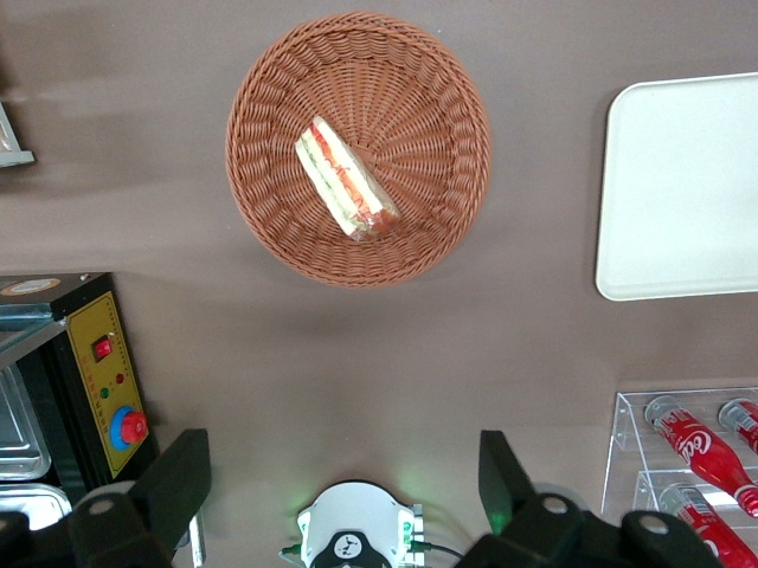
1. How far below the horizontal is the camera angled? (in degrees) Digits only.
71
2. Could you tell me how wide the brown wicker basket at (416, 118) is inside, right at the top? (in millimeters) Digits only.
273
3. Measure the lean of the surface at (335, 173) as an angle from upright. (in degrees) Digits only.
48
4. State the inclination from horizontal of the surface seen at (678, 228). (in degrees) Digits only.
0
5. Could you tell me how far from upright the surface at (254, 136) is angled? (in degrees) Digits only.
30
